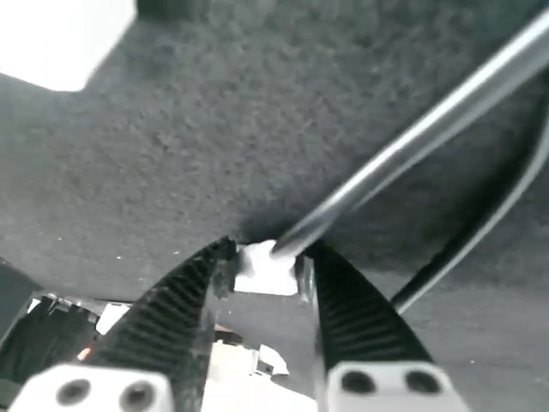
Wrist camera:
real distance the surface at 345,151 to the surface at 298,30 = 2.9 cm
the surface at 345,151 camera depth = 8.4 cm
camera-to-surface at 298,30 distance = 6.4 cm
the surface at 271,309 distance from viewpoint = 17.9 cm
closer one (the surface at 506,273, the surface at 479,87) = the surface at 479,87
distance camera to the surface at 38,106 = 10.0 cm
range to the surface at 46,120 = 10.4 cm
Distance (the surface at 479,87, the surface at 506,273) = 6.4 cm
